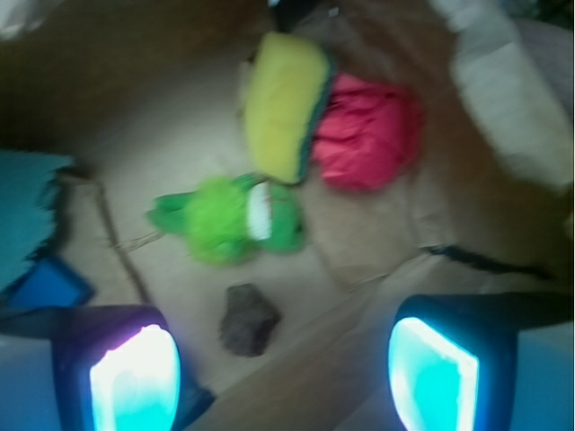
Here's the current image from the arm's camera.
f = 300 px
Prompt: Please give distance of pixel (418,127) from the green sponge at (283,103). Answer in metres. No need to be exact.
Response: About 0.07 m apart.

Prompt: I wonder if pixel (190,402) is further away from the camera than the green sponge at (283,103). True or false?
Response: True.

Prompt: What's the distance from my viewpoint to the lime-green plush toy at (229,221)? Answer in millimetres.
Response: 144 mm, roughly.

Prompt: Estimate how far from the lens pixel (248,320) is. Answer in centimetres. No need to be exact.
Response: I'd say 14 cm.

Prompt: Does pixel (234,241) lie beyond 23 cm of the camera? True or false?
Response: False.

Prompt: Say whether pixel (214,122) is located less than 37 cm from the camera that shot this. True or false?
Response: True.

